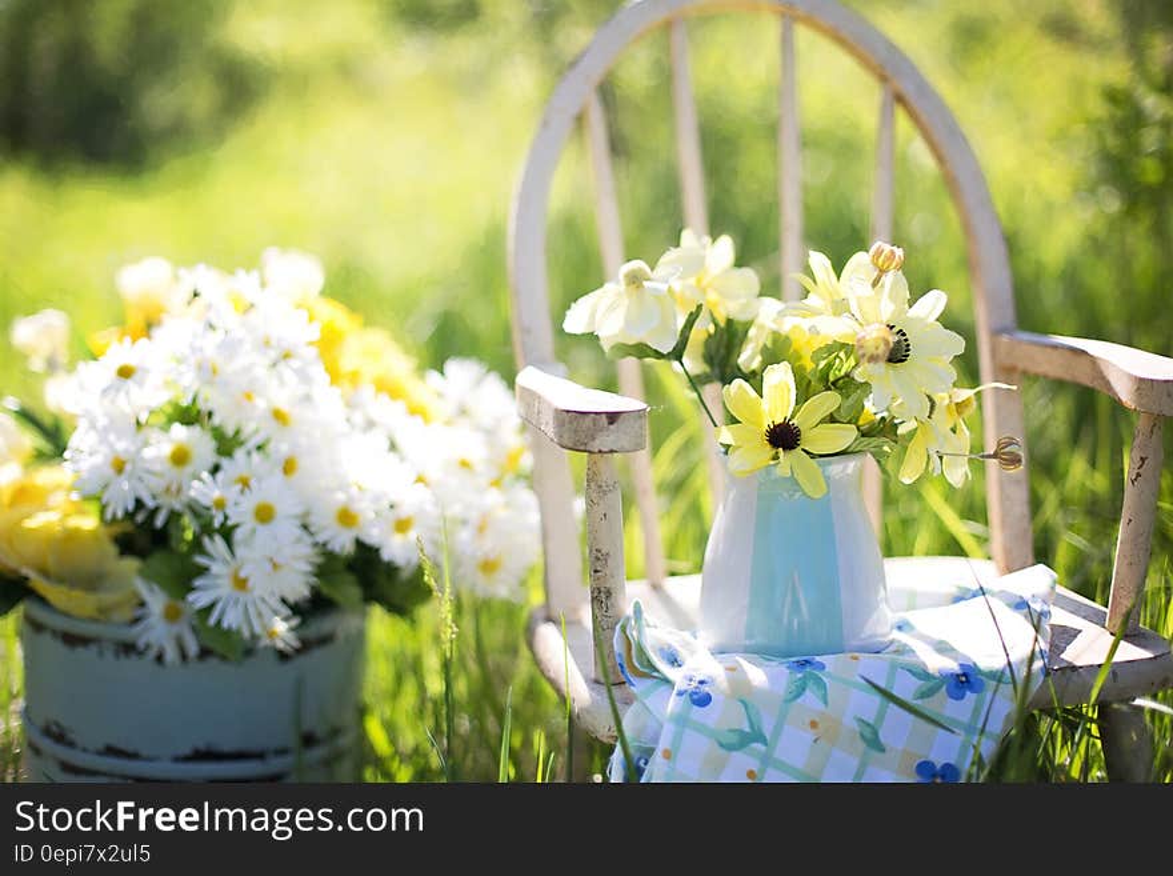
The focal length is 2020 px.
Width of the yellow daisy flower at (x=783, y=430) please. In meters, please.
0.07 metres.
Which one is closer up, the checkered cloth at (x=840, y=694) or the rusted bucket rim at (x=127, y=631)?
The checkered cloth.
how long is the rusted bucket rim at (x=127, y=631)
In meters, please.
0.23 metres.
